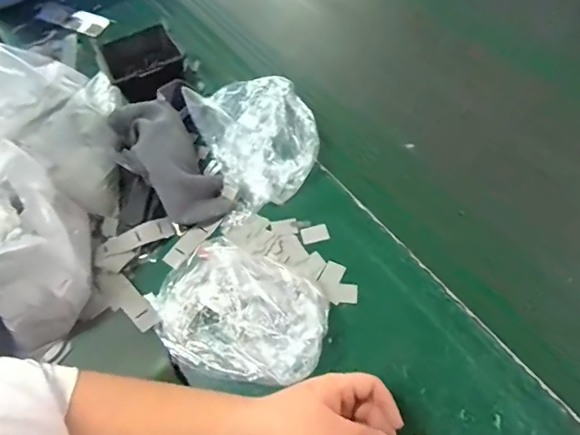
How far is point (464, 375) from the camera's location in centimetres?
47.0

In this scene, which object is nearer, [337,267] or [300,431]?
[300,431]

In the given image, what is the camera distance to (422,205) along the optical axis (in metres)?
1.380

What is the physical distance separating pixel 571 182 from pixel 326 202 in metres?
0.850

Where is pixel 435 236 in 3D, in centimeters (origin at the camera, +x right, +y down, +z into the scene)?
(42.3, 5.5, 137.4)

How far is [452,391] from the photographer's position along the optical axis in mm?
464

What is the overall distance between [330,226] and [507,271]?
86.7cm

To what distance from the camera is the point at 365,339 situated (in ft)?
1.639

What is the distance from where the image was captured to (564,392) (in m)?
1.105

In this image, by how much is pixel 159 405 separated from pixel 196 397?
0.117 feet

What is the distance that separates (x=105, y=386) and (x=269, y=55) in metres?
0.952

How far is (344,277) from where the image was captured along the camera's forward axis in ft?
1.784

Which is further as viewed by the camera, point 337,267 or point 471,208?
point 471,208

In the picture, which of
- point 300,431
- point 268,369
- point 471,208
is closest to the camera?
point 300,431

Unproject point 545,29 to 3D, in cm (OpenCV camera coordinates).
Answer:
(59.3, -43.8, 110.4)

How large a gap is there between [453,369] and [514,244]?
90.3cm

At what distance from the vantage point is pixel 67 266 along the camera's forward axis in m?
0.491

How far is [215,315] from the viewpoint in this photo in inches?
20.79

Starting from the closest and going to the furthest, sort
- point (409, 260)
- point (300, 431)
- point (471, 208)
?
point (300, 431) → point (409, 260) → point (471, 208)

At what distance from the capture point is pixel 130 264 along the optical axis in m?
0.564

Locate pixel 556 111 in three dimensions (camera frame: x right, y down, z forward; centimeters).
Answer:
(64.8, -25.8, 115.7)

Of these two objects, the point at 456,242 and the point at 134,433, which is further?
the point at 456,242

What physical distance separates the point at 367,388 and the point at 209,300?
0.201m
